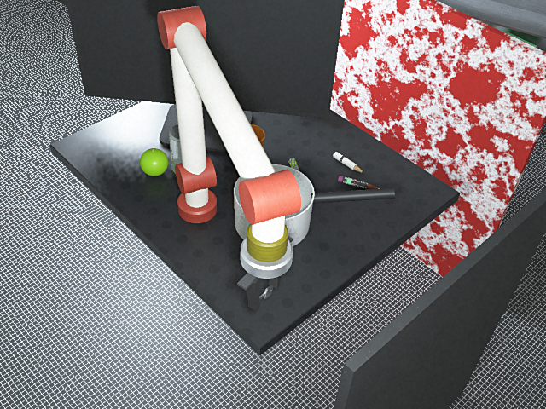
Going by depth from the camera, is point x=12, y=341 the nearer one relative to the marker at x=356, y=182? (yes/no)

no

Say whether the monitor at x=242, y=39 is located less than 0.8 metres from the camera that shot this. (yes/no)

no

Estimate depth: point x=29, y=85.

The distance between the camera and point x=29, y=85 comes out to 2.87 metres.

